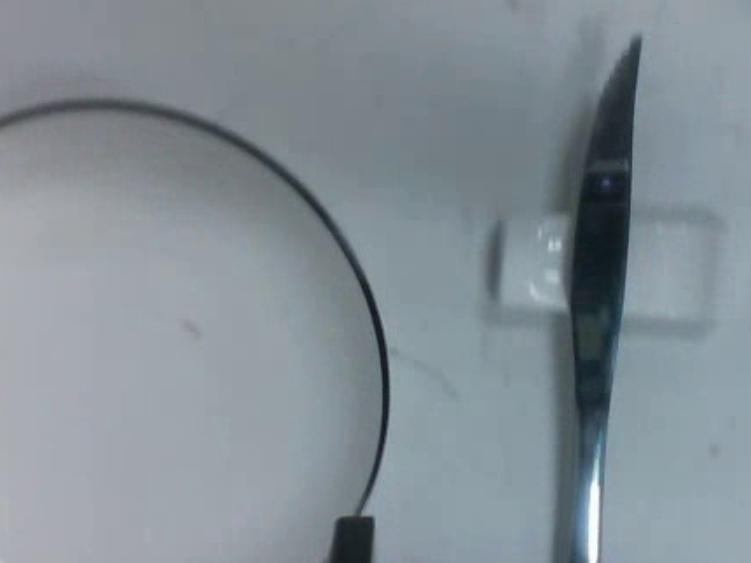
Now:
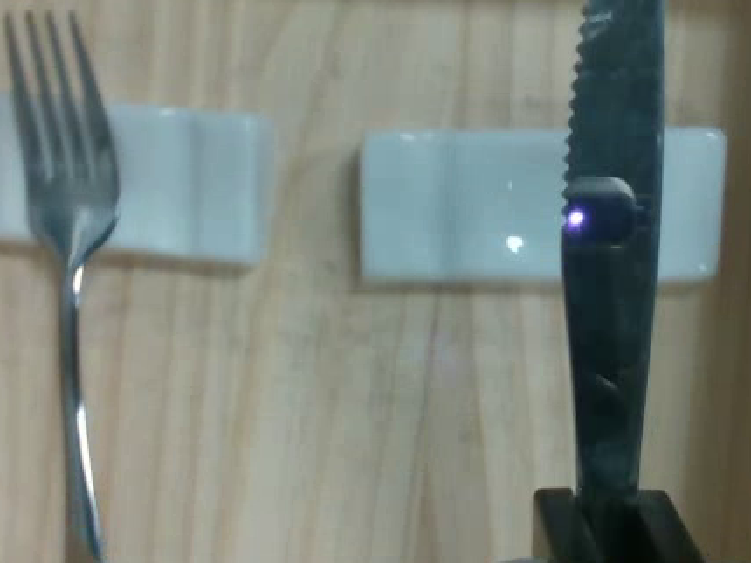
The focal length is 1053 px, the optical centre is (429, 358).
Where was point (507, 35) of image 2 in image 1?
out of view
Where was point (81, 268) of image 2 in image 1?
out of view
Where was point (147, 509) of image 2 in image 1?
out of view
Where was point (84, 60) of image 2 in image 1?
out of view
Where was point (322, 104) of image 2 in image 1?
out of view
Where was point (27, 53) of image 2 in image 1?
out of view
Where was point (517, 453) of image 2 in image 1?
out of view
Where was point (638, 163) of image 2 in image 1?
moved
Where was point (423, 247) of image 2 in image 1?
out of view
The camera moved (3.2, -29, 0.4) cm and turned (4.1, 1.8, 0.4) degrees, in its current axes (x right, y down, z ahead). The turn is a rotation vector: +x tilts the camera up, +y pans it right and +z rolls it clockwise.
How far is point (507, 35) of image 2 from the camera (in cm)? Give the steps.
Match in image 1: out of view, so can't triangulate
Estimated depth ≈ 33.0 cm
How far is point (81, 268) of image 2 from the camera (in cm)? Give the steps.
Match in image 1: out of view, so can't triangulate
Estimated depth ≈ 32.4 cm
